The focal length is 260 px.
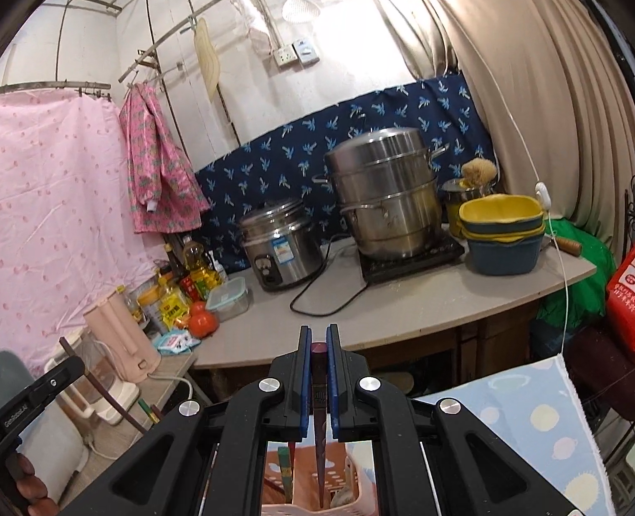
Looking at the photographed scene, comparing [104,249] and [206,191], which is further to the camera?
[206,191]

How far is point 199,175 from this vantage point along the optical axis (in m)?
1.008

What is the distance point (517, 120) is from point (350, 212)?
68.5 centimetres

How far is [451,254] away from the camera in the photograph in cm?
60.6

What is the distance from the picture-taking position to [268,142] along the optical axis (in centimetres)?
91.7

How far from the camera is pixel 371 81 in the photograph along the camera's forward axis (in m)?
0.873

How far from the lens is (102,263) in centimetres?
71.5

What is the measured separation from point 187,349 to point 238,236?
0.607 metres

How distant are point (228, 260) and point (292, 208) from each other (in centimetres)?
55.7

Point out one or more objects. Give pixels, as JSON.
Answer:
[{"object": "green stick", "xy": [283, 469]}]

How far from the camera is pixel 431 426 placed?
0.058 metres

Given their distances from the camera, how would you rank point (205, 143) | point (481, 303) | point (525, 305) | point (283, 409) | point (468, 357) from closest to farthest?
point (283, 409), point (481, 303), point (525, 305), point (468, 357), point (205, 143)

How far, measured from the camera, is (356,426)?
0.061m

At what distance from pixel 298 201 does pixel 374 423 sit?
2.596ft

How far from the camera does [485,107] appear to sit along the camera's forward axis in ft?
1.988

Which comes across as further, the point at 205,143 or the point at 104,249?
the point at 205,143

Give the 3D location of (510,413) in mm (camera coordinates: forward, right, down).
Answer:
(234, 270, 212)

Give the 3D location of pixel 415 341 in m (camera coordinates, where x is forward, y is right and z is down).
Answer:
(0.598, 0.247, 0.210)
